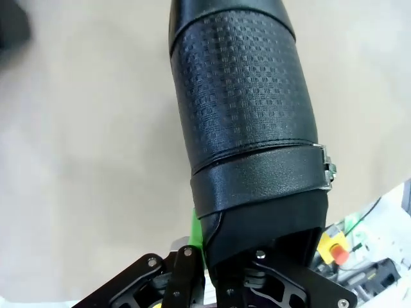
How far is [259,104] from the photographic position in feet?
0.32

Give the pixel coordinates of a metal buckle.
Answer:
[328, 168]

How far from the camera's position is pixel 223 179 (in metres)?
0.10

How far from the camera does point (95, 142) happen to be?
0.25 metres

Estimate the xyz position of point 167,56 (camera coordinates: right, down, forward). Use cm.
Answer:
(-4.1, -10.6, 22.5)

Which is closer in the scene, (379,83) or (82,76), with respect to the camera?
(82,76)

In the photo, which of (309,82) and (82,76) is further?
(309,82)

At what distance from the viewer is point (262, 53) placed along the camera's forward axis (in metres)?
0.10

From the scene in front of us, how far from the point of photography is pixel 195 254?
10.5 cm

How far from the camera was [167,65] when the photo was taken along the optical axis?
22.9 centimetres

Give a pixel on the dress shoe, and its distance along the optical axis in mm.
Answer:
(244, 109), 99 mm

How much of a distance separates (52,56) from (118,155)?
14.3 cm

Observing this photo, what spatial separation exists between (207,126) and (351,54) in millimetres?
266

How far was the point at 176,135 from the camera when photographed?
25.8 cm

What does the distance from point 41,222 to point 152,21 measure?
31.2cm

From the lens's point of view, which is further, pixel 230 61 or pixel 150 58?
pixel 150 58

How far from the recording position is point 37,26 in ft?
0.61

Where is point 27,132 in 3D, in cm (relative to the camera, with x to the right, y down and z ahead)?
(-22.4, -3.1, 23.1)

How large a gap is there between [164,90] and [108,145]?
91 mm
